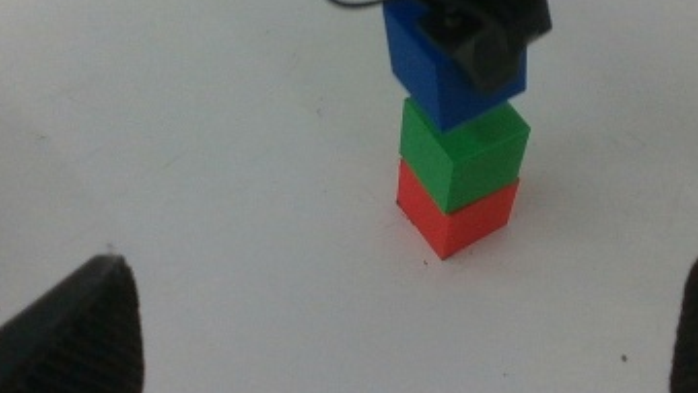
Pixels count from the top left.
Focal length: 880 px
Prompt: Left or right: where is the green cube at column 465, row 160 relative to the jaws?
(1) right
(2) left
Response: 1

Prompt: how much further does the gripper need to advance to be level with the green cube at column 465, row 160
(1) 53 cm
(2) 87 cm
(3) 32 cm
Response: 3

